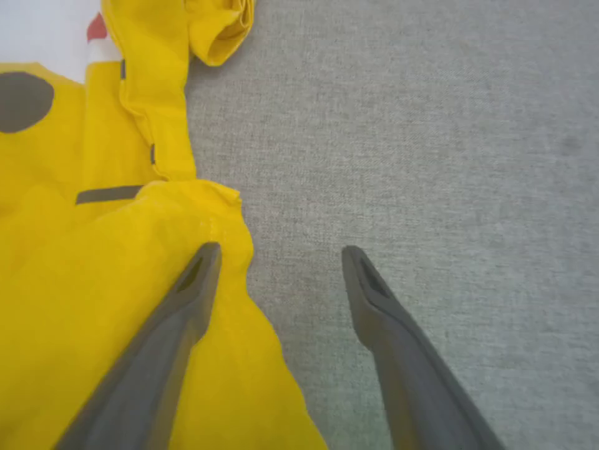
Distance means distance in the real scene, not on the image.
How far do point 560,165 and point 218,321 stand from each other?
155 mm

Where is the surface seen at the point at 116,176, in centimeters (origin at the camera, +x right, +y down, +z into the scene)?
(-6.8, -1.8, 10.8)

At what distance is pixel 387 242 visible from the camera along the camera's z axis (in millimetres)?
122

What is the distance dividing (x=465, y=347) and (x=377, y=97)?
0.358 ft

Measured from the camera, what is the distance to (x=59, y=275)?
0.076 meters

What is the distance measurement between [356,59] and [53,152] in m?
0.143

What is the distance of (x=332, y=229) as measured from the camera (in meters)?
0.122

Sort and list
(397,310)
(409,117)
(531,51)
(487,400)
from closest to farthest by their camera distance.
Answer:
(397,310) → (487,400) → (409,117) → (531,51)

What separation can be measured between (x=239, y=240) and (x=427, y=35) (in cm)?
14.6

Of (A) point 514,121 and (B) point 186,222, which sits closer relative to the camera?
(B) point 186,222

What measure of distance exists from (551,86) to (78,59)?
0.724 feet

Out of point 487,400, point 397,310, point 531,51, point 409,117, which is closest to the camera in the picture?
point 397,310

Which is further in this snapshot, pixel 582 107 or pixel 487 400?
pixel 582 107

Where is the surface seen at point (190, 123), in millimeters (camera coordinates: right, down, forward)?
(-50, -46, 136)

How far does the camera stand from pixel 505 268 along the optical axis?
0.122 m

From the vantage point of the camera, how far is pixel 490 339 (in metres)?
0.114

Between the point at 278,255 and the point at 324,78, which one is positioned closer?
the point at 278,255

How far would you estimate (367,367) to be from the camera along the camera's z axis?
107mm

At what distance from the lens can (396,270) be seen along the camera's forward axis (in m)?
0.119

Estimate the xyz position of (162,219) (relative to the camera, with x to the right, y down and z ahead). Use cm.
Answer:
(-4.2, -0.2, 9.0)

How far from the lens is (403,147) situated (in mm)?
137

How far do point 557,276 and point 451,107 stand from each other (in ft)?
0.268

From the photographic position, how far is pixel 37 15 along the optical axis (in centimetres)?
12.7
